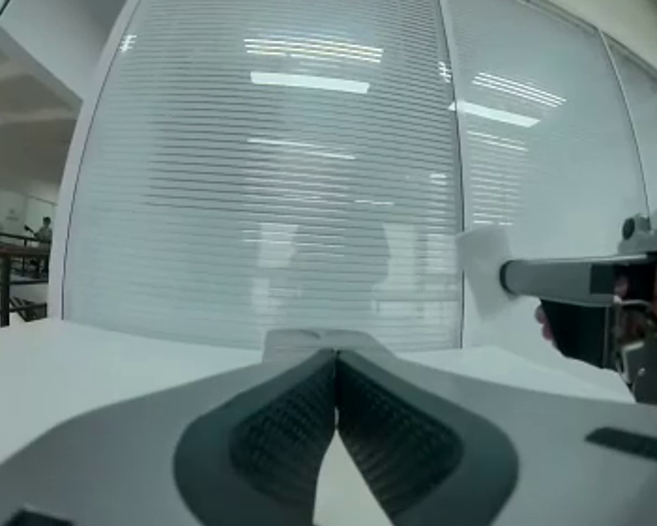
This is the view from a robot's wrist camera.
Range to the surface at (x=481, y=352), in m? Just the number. 0.645
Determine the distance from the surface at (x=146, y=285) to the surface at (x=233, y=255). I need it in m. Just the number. 0.228
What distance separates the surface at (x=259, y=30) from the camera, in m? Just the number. 0.633
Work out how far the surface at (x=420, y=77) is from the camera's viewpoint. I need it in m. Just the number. 0.683
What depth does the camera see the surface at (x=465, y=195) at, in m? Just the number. 0.692
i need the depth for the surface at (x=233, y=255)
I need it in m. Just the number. 0.643
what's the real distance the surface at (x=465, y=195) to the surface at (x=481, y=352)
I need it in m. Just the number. 0.404
